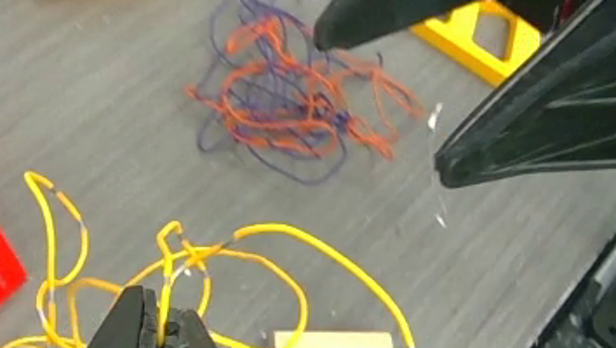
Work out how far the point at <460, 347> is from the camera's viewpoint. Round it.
50 centimetres
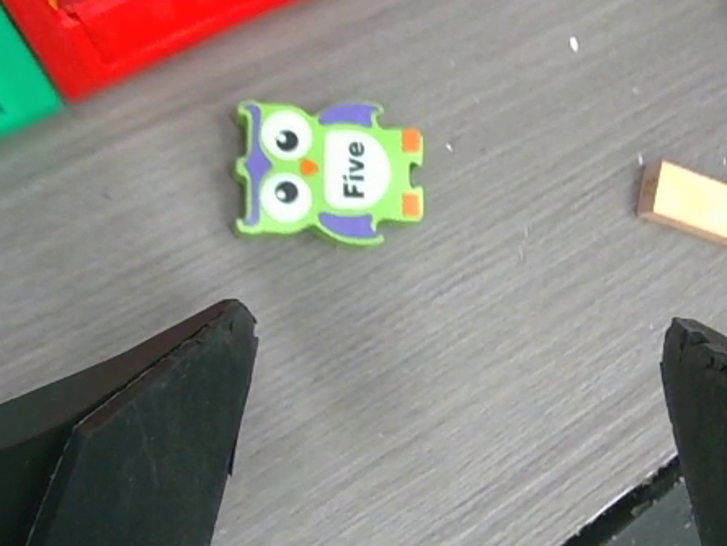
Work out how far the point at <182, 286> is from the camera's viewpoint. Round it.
27 centimetres
